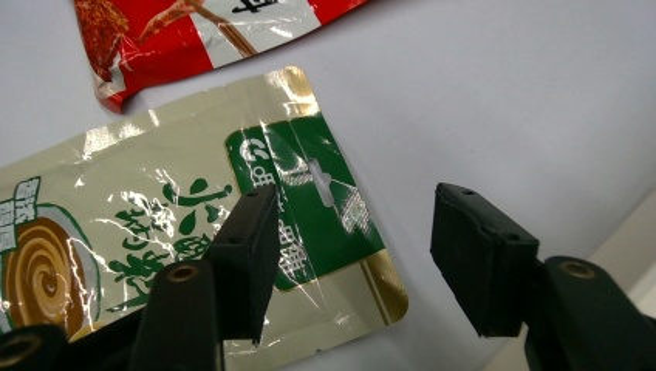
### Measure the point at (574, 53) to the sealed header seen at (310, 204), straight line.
152mm

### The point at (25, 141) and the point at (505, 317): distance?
215mm

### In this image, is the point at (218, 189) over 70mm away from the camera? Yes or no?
yes

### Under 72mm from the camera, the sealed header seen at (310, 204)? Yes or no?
no

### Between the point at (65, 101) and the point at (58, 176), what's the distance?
43mm

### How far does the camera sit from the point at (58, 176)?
154mm

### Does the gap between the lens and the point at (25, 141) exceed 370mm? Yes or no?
no

